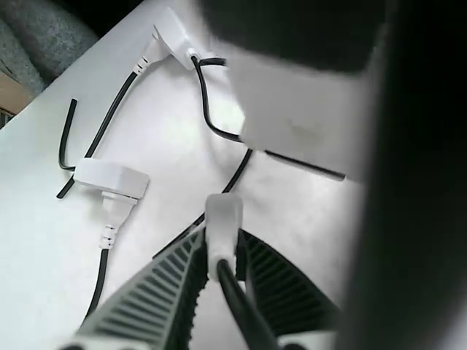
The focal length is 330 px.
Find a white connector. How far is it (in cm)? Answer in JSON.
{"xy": [224, 207], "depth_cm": 12.5}
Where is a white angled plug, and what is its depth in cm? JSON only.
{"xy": [122, 185], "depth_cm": 20.7}
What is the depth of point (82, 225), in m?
0.22
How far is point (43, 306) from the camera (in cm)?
21.7
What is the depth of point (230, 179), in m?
0.19
